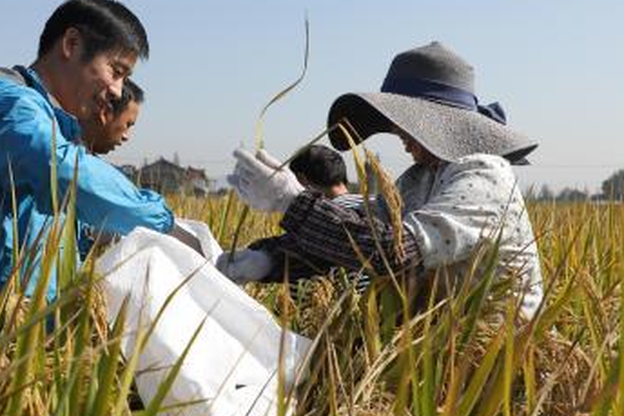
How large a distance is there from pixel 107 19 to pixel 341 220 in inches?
35.3

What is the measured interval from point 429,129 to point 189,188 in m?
3.34

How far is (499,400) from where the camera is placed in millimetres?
1098

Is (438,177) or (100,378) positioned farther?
(438,177)

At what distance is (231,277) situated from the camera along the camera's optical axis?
2294 mm

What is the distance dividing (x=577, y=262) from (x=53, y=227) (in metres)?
1.43

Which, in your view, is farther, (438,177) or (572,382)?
(438,177)

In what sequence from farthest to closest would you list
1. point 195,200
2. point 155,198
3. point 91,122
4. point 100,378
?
point 195,200
point 91,122
point 155,198
point 100,378

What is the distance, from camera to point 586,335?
6.30ft

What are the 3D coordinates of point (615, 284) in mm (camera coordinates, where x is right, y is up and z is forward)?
(755, -185, 2184)

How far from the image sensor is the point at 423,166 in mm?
2463

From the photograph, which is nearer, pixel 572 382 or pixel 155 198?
pixel 572 382

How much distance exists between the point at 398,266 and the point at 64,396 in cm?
115

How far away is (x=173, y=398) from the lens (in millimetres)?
1582

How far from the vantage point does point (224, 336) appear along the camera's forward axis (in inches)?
70.4

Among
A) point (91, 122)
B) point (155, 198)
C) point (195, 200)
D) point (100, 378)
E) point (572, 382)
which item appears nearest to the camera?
point (100, 378)

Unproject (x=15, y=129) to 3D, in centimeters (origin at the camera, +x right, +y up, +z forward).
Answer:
(-67, 17, 175)

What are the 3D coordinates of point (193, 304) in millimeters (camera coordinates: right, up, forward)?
(-269, -216, 1827)

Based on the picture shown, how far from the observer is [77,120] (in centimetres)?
222

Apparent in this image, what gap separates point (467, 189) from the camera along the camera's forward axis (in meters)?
2.08

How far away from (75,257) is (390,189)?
581 mm

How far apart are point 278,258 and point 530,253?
0.70 meters

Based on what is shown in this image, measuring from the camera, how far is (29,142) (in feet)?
5.72
